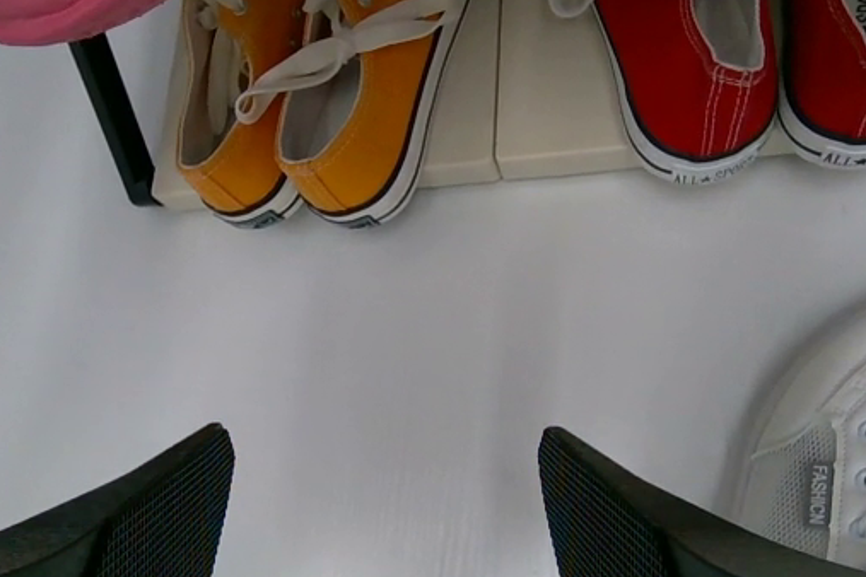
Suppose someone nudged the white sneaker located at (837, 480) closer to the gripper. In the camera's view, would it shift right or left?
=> left
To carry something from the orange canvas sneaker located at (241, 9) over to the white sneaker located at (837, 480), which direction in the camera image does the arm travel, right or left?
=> right
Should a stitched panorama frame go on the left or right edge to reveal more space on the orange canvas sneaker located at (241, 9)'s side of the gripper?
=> left
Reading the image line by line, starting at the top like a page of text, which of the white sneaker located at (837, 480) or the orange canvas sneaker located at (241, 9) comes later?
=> the white sneaker
